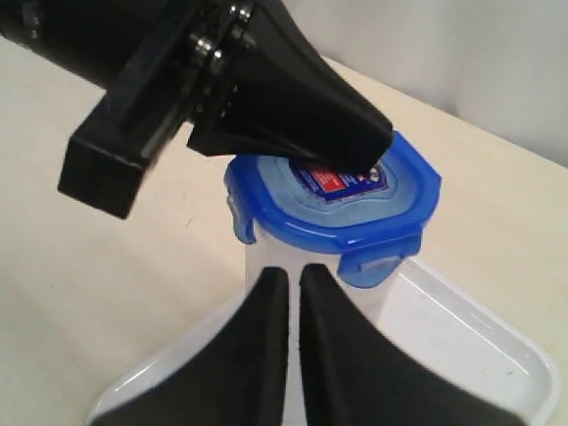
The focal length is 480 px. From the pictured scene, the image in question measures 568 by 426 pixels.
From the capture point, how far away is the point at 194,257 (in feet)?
1.283

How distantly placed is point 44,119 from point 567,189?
1.808 ft

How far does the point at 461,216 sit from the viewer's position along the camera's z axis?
468mm

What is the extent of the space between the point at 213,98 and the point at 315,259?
7.7cm

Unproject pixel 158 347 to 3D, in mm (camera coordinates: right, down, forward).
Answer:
(-86, 91, 334)

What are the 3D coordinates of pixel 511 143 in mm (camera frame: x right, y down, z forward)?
(260, -80, 557)

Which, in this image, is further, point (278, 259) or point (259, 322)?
point (278, 259)

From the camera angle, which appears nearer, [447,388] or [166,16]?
[447,388]

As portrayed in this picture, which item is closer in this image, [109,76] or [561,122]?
[109,76]

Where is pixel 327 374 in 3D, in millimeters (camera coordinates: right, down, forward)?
(6, 23, 70)

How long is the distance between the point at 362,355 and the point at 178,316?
0.295 meters

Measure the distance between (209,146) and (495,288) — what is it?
0.313m

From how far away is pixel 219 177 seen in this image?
46.4 centimetres

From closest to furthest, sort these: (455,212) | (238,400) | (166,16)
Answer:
(238,400) → (166,16) → (455,212)

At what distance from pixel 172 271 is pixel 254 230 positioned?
0.612 feet

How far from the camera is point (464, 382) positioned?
0.346 metres

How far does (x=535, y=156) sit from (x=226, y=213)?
14.31 inches

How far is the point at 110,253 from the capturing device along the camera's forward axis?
1.259 ft

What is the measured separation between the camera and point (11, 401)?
0.298m

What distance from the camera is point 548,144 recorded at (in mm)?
526

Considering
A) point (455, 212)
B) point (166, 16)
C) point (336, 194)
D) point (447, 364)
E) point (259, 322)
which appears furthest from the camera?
point (455, 212)

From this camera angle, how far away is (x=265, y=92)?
0.176 meters

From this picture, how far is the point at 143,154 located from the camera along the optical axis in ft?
0.451
